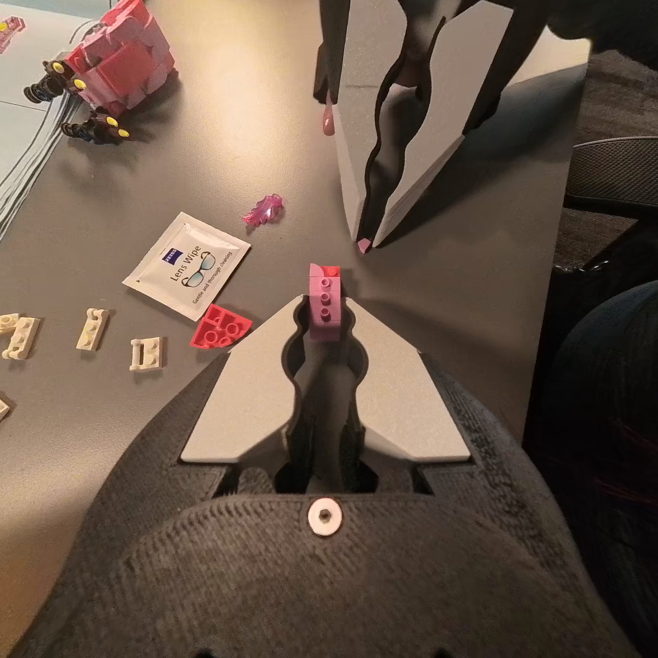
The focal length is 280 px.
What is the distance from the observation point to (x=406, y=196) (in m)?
0.140

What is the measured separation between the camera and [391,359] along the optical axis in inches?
3.67

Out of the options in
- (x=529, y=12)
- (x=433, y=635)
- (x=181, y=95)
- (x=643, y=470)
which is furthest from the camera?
(x=181, y=95)

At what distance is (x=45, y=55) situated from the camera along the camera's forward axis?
191 millimetres

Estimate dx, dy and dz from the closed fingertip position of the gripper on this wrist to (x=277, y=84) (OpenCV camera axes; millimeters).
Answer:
(-38, -164, 51)

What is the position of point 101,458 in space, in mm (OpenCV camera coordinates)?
(-109, 62, 132)

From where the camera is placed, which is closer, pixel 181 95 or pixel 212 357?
pixel 212 357

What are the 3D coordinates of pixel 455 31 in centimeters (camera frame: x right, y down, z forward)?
(5.1, -12.0, 11.2)

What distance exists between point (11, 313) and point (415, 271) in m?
0.227

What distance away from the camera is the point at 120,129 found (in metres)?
0.180

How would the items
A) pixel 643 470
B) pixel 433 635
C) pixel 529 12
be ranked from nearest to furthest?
pixel 433 635 < pixel 529 12 < pixel 643 470

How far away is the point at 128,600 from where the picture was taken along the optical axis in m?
0.041

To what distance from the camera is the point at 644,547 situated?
13.8cm

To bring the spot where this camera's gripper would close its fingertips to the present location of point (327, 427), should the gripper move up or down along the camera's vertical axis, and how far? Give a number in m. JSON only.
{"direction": "down", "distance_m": 0.064}

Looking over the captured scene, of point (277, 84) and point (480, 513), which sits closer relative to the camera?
point (480, 513)

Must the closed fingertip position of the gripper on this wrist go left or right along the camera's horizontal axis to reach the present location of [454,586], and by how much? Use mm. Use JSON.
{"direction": "right", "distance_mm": 19}

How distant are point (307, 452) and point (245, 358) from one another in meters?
0.066

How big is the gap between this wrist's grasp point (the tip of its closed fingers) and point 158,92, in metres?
0.204

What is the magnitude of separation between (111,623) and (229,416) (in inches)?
1.54

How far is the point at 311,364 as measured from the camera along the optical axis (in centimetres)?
14.6

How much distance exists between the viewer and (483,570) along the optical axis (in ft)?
0.144

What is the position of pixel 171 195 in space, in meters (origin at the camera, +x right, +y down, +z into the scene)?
(-0.100, -0.085, 0.175)

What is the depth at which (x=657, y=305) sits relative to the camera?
185 millimetres

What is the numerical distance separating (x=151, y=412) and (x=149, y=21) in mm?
244

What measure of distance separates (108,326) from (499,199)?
24.5 cm

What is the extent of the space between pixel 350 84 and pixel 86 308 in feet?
0.581

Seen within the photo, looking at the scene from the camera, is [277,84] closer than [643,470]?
No
